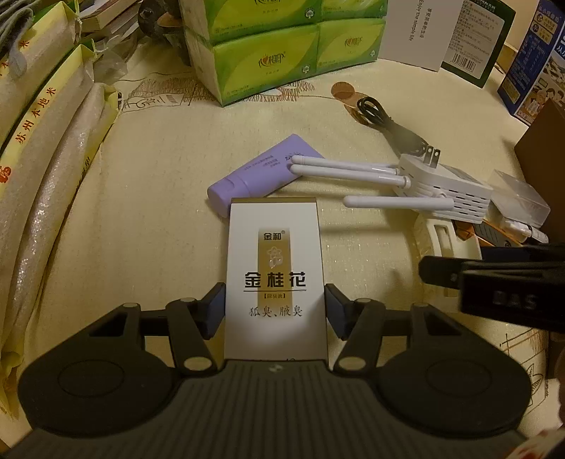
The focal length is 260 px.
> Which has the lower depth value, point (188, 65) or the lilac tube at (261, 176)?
Between point (188, 65) and the lilac tube at (261, 176), the one more in the foreground is the lilac tube at (261, 176).
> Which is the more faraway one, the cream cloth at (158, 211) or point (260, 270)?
Between the cream cloth at (158, 211) and point (260, 270), the greater distance from the camera belongs to the cream cloth at (158, 211).
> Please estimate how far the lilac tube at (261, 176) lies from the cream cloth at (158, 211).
Taking depth into account, the lilac tube at (261, 176) and the cream cloth at (158, 211) are 0.096 meters apart.
